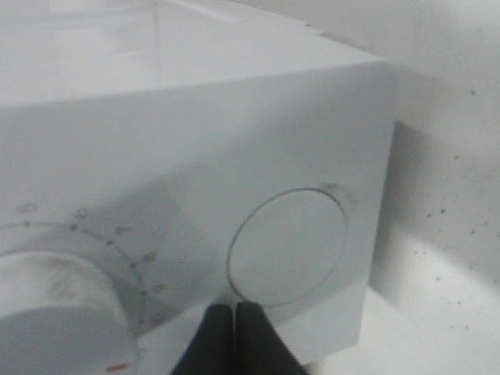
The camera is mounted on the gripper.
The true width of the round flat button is 3.4 centimetres.
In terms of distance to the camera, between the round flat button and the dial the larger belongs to the round flat button.
